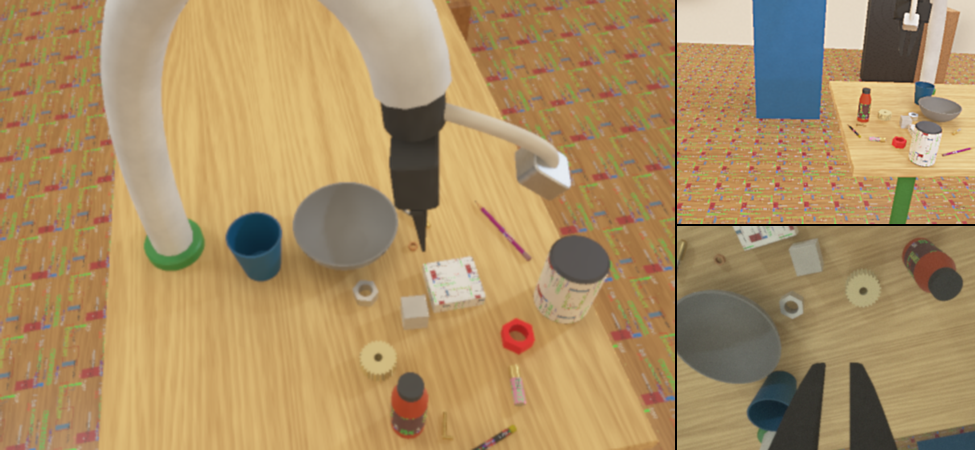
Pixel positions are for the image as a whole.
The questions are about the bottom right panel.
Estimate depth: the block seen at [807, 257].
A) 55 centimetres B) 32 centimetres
B)
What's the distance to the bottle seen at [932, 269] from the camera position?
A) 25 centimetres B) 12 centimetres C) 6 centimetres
A)
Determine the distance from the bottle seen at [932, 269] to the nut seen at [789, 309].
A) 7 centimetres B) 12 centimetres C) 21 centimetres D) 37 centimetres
C)
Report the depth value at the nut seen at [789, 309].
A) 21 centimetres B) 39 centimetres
B)
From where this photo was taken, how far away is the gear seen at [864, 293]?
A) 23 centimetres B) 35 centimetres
B)
